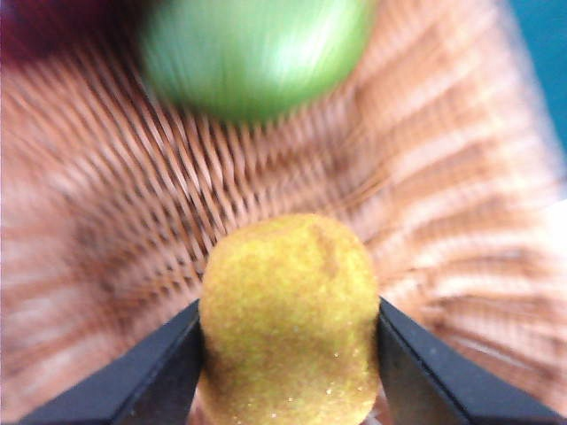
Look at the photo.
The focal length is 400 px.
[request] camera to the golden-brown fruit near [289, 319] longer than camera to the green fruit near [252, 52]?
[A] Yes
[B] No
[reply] B
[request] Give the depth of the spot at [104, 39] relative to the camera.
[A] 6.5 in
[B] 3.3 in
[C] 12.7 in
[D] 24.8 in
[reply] A
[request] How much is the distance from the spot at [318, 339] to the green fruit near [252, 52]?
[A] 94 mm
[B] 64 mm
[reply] A
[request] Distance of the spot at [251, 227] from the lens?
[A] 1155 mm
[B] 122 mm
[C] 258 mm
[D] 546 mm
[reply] B
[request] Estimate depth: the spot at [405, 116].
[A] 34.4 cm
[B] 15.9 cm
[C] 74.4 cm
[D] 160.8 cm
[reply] B
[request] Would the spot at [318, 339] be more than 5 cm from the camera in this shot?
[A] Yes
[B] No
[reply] A
